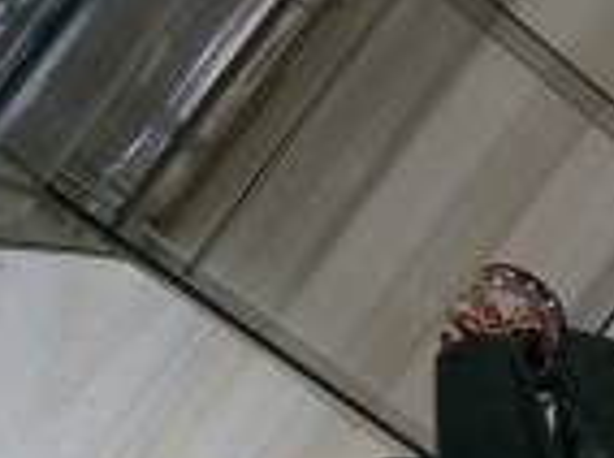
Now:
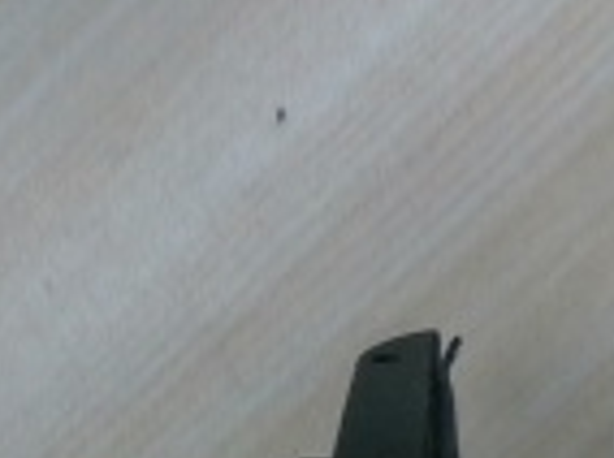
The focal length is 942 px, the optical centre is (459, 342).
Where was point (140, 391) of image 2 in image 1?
out of view
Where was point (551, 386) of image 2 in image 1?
out of view
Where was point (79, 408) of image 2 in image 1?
out of view
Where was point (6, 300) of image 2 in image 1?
out of view
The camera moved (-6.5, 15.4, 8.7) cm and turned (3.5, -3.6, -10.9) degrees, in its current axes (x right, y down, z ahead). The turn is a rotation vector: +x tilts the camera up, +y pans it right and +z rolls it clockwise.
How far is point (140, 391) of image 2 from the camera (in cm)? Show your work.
In image 1: out of view, so can't triangulate
Depth ≈ 14.0 cm
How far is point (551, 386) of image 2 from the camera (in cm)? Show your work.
In image 1: out of view, so can't triangulate
Depth ≈ 14.0 cm
